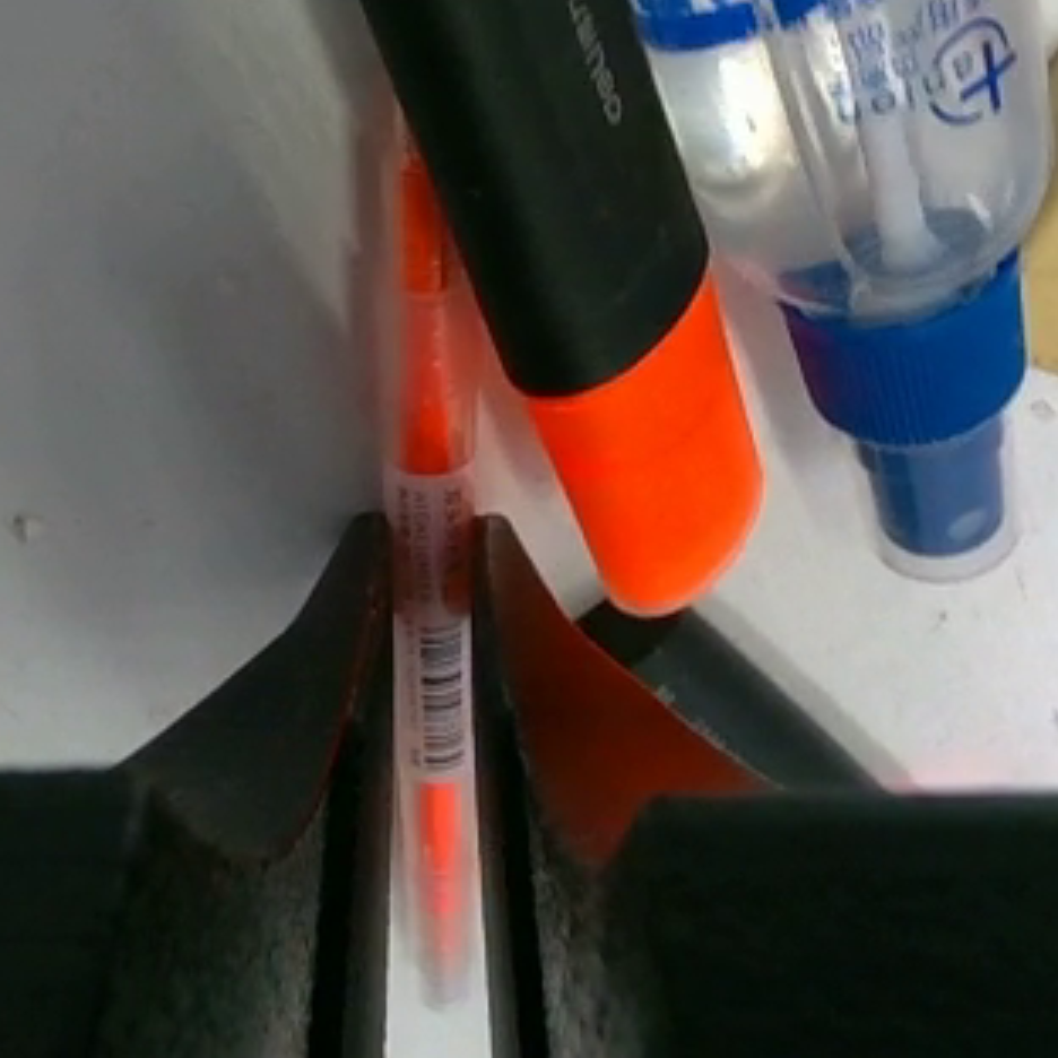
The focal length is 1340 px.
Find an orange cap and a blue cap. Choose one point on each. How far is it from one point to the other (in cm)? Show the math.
Orange cap: pixel (649, 449), depth: about 12.3 cm
Blue cap: pixel (920, 388), depth: about 12.6 cm
Gap across the image: about 2.7 cm
Depth gap = 12.6 - 12.3 = 0.3 cm
Straight-line distance = sqrt(gap across the image^2 + depth gap^2) = sqrt(2.7^2 + 0.3^2) = 2.7 cm
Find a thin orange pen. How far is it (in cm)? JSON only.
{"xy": [432, 330], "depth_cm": 12.8}
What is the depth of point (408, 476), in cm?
13.5
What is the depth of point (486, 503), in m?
0.153
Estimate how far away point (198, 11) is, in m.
0.115
